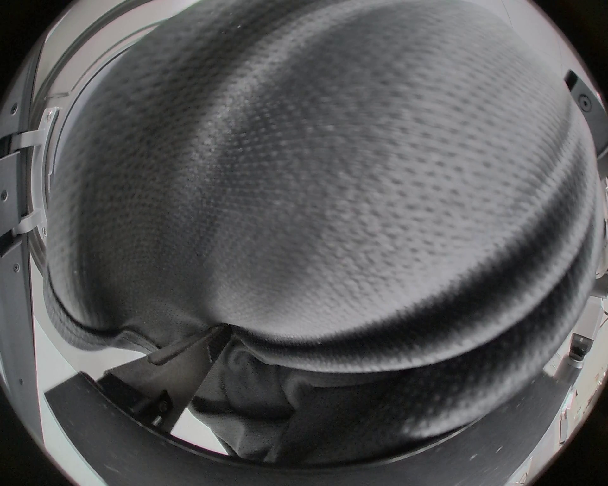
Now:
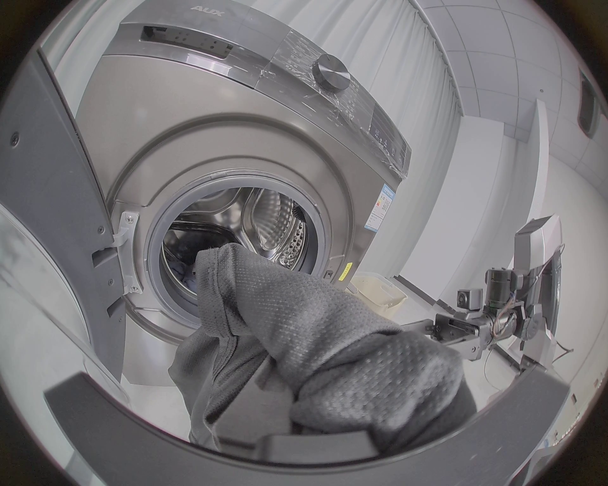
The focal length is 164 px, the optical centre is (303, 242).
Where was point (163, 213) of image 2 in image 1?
moved
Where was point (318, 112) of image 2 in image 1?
out of view
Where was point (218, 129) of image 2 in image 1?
out of view
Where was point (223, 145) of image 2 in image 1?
out of view
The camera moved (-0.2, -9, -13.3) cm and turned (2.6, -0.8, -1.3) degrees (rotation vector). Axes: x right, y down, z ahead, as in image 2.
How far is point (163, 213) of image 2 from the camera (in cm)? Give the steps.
Same point in image 1: it moved, so can't triangulate
Depth ~ 16.5 cm
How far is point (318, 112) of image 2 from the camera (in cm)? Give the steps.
Same point in image 1: out of view, so can't triangulate
Depth ~ 19.1 cm
